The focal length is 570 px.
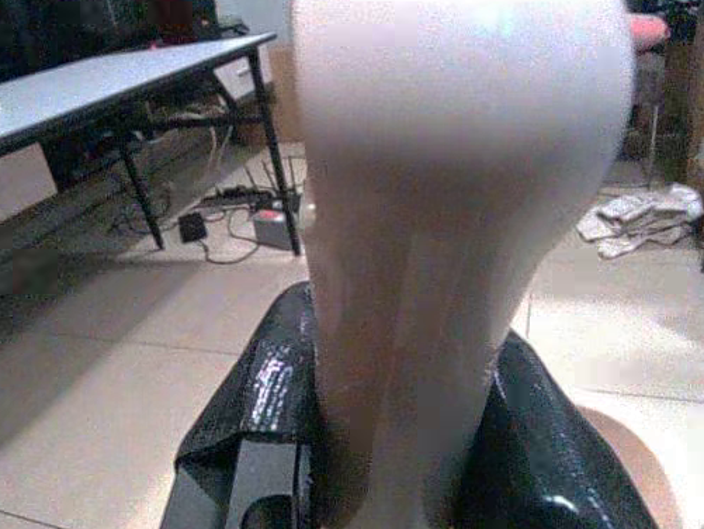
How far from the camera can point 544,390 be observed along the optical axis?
0.073 m

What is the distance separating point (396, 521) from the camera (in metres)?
0.073

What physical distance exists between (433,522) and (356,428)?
0.024 m

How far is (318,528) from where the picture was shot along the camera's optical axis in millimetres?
67

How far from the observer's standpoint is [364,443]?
64 mm

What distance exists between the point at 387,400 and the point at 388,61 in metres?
0.033

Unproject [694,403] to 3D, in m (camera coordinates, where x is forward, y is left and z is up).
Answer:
(0.999, -0.588, -0.238)

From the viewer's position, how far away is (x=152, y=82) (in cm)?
106.2

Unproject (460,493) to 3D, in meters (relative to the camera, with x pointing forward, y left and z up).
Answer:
(0.075, -0.014, -0.030)

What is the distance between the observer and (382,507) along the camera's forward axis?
7.0 centimetres

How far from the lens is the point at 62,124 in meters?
0.898

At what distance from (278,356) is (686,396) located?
1134 mm

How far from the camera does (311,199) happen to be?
6.3cm

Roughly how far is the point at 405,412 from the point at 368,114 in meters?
0.030

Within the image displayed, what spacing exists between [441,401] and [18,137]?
94.4cm

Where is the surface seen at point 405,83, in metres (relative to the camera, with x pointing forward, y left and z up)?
(0.054, -0.005, 0.017)

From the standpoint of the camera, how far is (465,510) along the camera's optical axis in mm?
75
